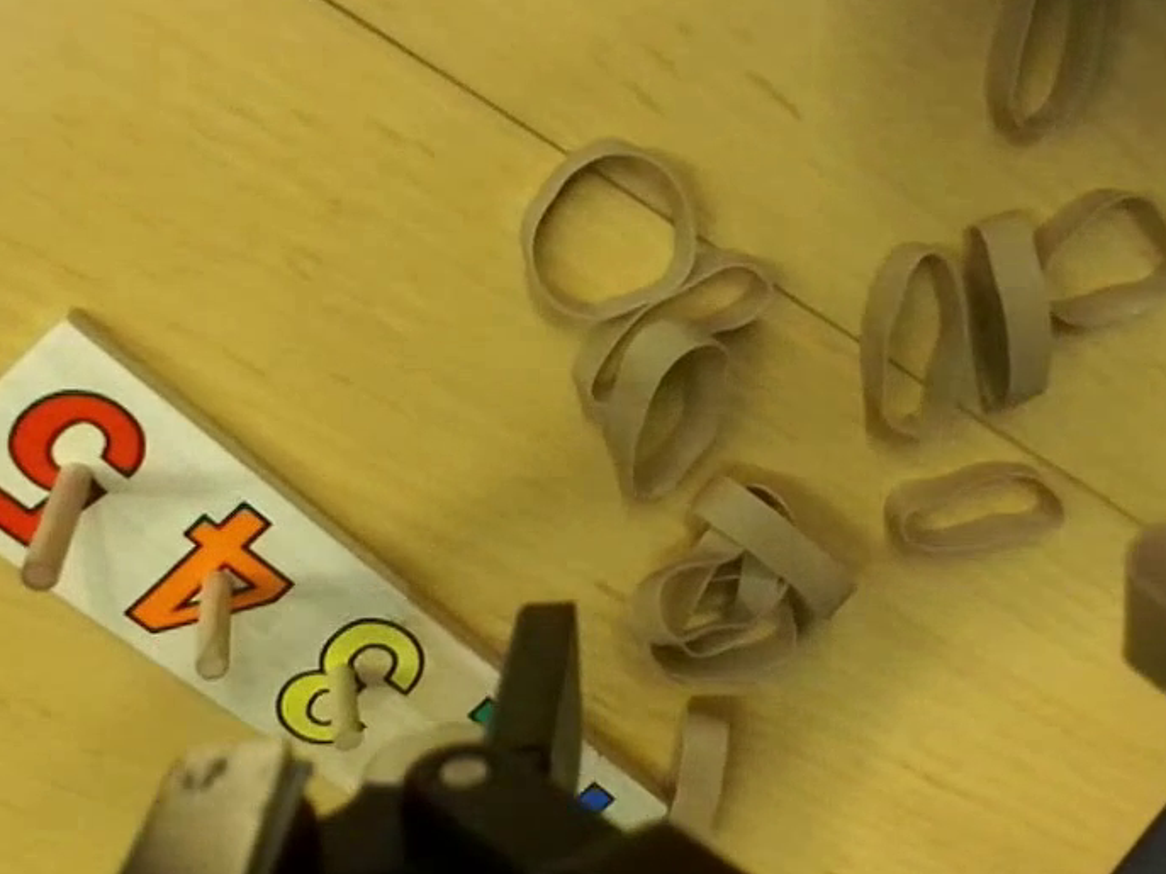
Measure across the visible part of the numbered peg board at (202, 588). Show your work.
Physical span ≈ 5.5 cm
Opposite edges: (146, 656), (286, 489)
Apparent span = √((286 - 146)² + (656 - 489)²) = 218 px
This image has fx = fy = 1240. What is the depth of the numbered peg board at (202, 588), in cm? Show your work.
Distance from the camera = focal length · physical span / apparent span = 1240 · 5.5 / 218 = 31.3 cm
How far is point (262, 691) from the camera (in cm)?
31.6
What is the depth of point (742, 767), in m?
0.389
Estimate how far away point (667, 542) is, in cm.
34.7
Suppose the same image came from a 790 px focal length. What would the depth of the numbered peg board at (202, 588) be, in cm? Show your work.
Distance from the camera = focal length · physical span / apparent span = 790 · 5.5 / 218 = 19.9 cm
